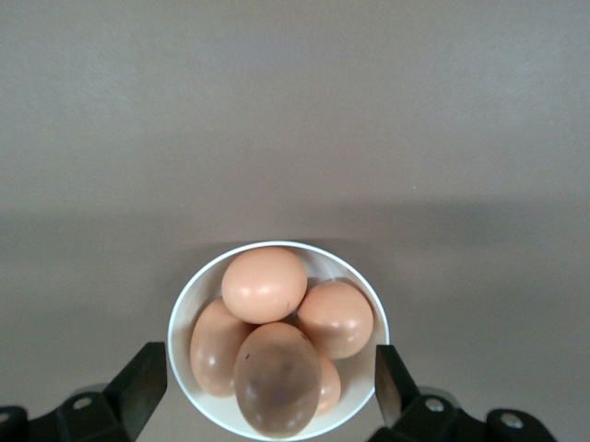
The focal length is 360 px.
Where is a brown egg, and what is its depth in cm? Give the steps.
Location: (277, 364)
Edges: (235, 380), (320, 380)
Size in the image = 320 - 235 = 85 px
Physical size ≈ 4.0 cm
Depth = focal length · physical size / size in the image = 360 · 4.0 / 85 = 16.9 cm
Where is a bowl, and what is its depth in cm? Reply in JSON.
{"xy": [324, 266], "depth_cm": 20.7}
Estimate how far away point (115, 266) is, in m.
0.229
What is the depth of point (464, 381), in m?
0.249
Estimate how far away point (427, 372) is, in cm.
24.8
